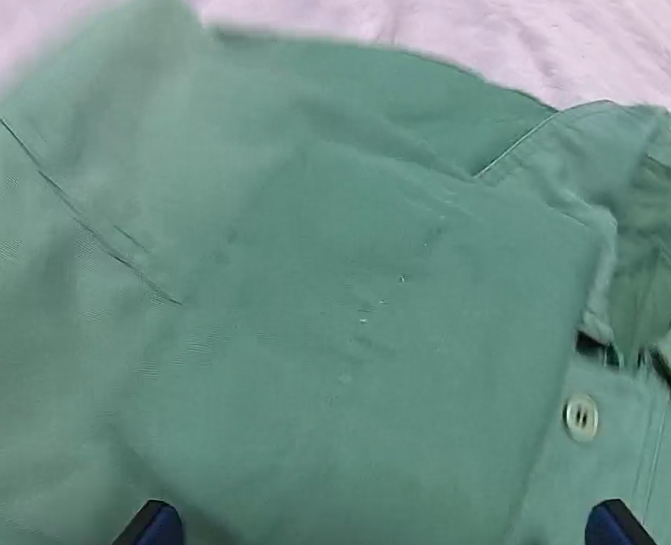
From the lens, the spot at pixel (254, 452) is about 120 mm away.
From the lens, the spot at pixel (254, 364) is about 133 mm away.
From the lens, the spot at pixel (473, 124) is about 199 mm away.
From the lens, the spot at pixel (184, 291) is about 146 mm away.
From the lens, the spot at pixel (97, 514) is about 107 mm away.
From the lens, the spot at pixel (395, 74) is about 206 mm away.
